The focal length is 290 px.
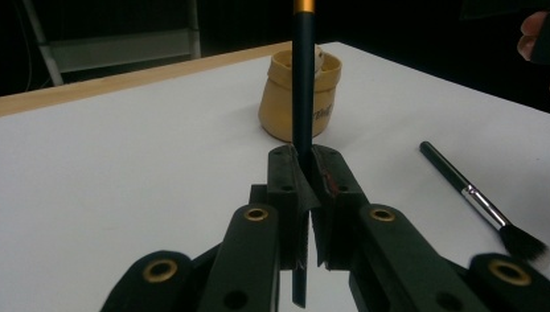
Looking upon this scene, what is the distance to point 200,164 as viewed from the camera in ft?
0.882

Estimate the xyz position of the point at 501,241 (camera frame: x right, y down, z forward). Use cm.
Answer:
(18.3, 6.9, 23.0)

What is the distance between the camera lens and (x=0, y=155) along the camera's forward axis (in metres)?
0.252

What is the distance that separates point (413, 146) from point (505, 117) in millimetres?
195

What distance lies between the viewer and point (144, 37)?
5.114ft

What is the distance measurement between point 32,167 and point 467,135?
0.467 meters

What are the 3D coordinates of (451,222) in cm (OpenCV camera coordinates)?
(14.9, 5.7, 24.2)

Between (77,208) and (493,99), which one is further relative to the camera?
(493,99)

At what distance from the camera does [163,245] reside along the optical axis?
0.198 metres

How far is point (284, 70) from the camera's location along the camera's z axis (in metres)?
0.271

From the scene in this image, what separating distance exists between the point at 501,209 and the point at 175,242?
0.284m

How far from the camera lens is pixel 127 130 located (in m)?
0.302

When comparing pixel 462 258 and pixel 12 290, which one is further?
pixel 462 258

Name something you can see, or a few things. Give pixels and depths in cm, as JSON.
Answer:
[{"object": "slim brush", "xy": [302, 77], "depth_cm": 8.8}]

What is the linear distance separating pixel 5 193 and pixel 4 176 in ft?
0.075

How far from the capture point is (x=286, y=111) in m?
0.289

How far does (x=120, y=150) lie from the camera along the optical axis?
27.5cm
